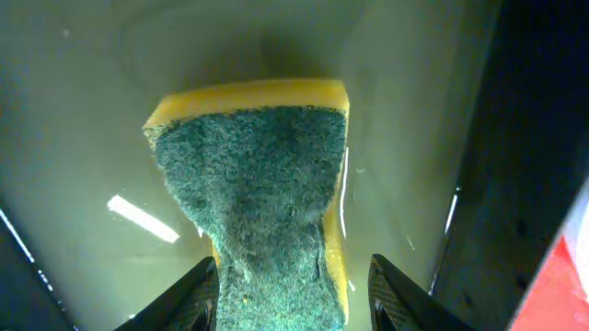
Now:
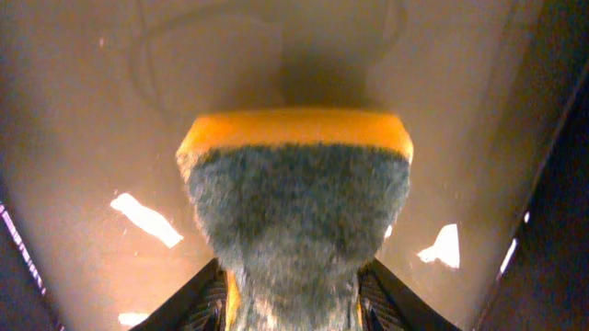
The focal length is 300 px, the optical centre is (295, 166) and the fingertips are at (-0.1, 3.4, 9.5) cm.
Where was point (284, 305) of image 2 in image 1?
[254, 258]
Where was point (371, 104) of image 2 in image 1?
[317, 72]
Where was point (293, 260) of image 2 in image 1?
[255, 215]
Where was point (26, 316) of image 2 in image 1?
[39, 320]
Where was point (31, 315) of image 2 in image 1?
[45, 317]
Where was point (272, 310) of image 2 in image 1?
[246, 264]
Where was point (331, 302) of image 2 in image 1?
[297, 253]
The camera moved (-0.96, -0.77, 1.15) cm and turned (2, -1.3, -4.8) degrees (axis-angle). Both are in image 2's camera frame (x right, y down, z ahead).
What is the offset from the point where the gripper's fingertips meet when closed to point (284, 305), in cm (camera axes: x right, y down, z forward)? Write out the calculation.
In image 1: (254, 258)
Lens distortion: small
Without the rotation = (254, 258) rotated by (-2, 1.3, 4.8) degrees = (252, 266)
Parallax in y = 266 - 305 = -39 px
Pixels from centre = 266 - 166 = 100 px
Depth = (focal length * move down - pixels from centre * move ahead) / parallax = (300 * (-0.77) - 100 * 1.15) / (-39) = (-231 - 115) / (-39) = -346 / (-39) = 8.9 cm
Right of the camera = (x - centre x) * depth / focal length = (284 - 295) * 8.9 / 300 = -0.3 cm
Down from the camera = (y - centre y) * depth / focal length = (305 - 166) * 8.9 / 300 = 4.1 cm
Offset = (right, down, depth) - fingertips = (-0.3, 4.1, 8.9) - (-0.1, 3.4, 9.5) = (-0.2, 0.7, -0.6) cm
Between the fingers? yes
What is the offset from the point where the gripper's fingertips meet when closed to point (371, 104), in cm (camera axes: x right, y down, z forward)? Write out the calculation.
In image 1: (317, 72)
Lens distortion: small
Without the rotation = (317, 72) rotated by (-2, 1.3, 4.8) degrees = (331, 86)
Parallax in x = 331 - 371 = -40 px
Pixels from centre = 331 - 295 = 36 px
Depth = (focal length * move right - pixels from centre * move ahead) / parallax = (300 * (-0.96) - 36 * 1.15) / (-40) = (-288 - 41.4) / (-40) = -329.4 / (-40) = 8.2 cm
Right of the camera = (x - centre x) * depth / focal length = (371 - 295) * 8.2 / 300 = 2.1 cm
Down from the camera = (y - centre y) * depth / focal length = (104 - 166) * 8.2 / 300 = -1.7 cm
Offset = (right, down, depth) - fingertips = (2.1, -1.7, 8.2) - (-0.1, 3.4, 9.5) = (2.2, -5.1, -1.3) cm
Between the fingers? no
